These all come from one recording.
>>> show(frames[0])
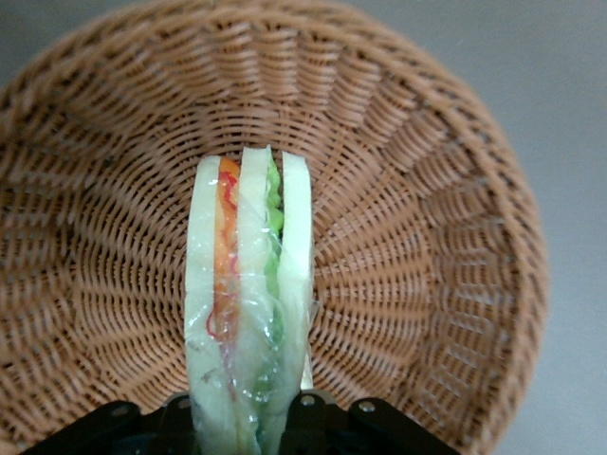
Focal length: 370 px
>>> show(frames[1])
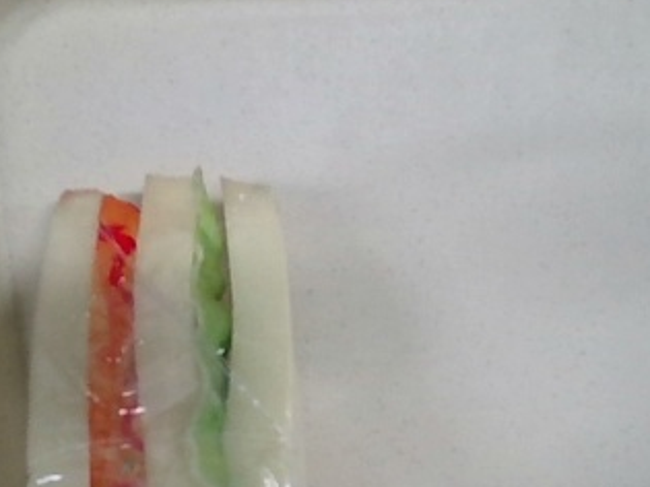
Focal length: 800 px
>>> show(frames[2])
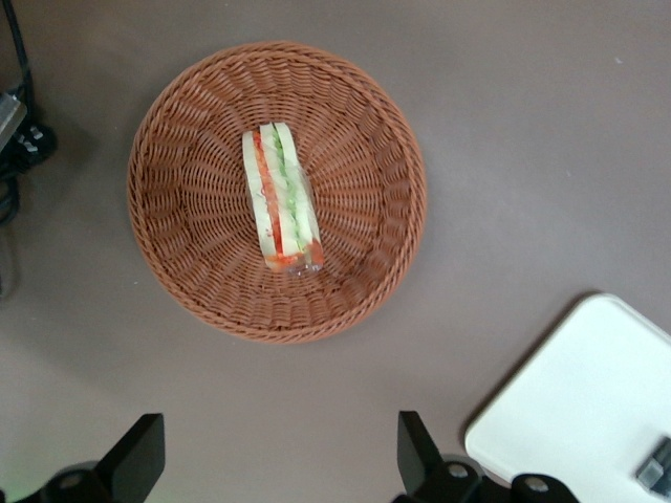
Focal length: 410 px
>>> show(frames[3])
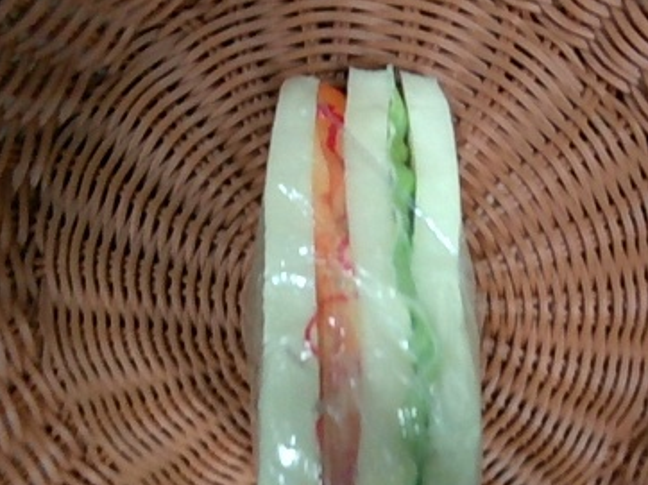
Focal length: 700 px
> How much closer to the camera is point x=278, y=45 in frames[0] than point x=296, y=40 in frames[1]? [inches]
1.3 inches.
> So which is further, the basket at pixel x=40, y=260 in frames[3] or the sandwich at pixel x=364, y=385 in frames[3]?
The basket.
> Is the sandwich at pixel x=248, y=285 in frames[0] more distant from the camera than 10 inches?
No.
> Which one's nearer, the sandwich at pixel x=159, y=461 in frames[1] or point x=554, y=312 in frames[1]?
The sandwich at pixel x=159, y=461 in frames[1].
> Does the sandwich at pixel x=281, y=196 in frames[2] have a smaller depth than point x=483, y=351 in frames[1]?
No.
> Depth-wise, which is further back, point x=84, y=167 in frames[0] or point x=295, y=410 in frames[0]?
Point x=84, y=167 in frames[0].
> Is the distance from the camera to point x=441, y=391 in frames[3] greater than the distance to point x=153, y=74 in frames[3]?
No.
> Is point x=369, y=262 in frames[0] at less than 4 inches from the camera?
No.
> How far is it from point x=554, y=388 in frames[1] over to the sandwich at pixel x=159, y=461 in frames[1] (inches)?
Around 4.9 inches.
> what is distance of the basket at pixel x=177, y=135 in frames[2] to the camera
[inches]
Around 15.9 inches.
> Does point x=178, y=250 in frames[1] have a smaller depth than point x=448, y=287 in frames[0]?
Yes.
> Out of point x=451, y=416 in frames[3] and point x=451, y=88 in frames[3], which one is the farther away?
Point x=451, y=88 in frames[3].
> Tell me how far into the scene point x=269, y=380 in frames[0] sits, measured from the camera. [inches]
Around 4.8 inches.
